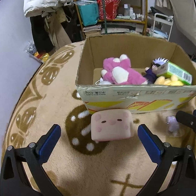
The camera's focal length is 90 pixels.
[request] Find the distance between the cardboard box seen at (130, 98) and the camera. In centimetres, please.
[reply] Somewhere near 12.4 cm.
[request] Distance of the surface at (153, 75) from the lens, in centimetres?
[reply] 19.2 cm.
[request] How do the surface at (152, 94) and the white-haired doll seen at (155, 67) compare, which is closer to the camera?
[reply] Looks like the surface at (152, 94).
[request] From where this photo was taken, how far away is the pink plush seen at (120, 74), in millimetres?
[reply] I'd say 185 mm.
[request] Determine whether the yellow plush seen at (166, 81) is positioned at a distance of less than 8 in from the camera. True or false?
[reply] true
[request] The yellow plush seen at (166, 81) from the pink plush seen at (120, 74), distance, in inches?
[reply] I'd say 3.8 in.
